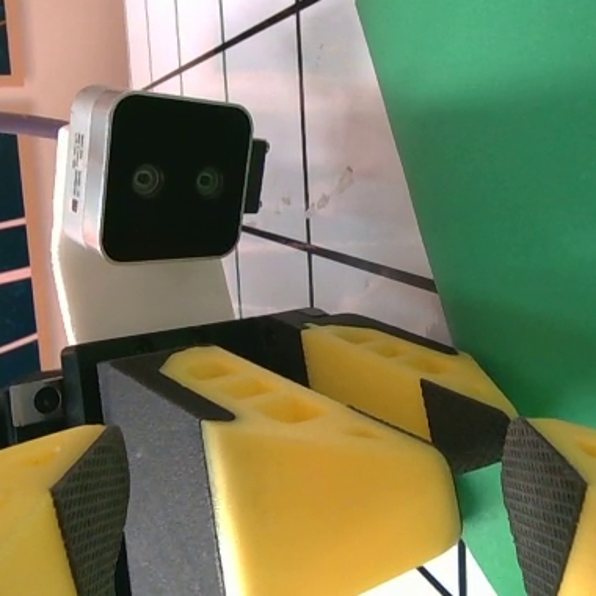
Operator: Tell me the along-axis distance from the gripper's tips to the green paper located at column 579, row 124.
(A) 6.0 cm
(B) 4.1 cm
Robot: (A)
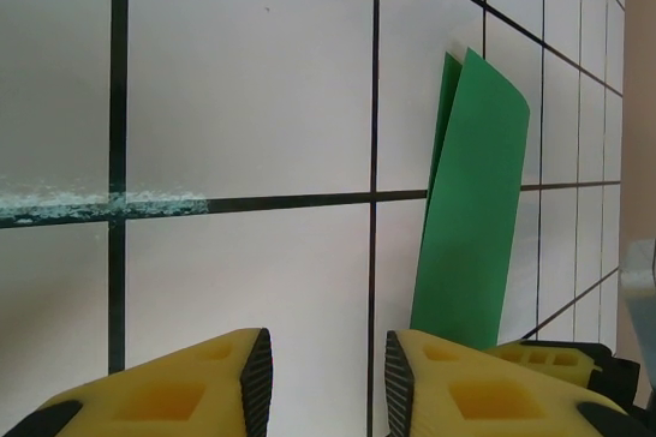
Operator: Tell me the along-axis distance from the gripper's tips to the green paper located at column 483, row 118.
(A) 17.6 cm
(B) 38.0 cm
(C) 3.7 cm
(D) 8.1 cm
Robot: (A)
